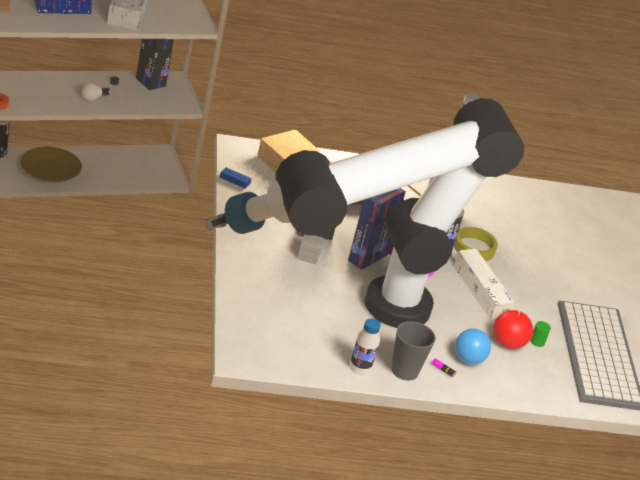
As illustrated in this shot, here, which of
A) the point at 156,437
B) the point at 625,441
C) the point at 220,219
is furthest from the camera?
the point at 625,441

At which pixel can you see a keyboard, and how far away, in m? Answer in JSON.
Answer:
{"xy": [599, 355], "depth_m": 3.058}

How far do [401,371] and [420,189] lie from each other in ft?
2.18

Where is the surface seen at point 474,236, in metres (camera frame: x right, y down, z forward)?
(0.335, -0.008, 3.328)

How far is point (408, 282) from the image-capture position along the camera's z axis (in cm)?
299.0

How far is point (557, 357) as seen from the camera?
305.3 centimetres

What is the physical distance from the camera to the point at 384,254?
320.1 cm

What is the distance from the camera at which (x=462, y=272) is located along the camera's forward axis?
125.92 inches

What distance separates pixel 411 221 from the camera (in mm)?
2931

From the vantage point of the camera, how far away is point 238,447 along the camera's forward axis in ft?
13.21

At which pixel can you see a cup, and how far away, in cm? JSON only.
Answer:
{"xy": [411, 349], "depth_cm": 284.7}

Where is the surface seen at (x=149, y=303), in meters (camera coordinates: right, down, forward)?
(-0.492, 0.183, 4.427)

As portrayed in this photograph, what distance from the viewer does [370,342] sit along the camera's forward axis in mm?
2846

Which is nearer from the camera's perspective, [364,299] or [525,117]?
[364,299]

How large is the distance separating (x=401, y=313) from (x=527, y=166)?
8.342 ft

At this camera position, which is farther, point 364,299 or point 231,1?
point 231,1

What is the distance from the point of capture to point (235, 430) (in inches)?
160.47

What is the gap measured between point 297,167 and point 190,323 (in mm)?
1815

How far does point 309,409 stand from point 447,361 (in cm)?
127.7
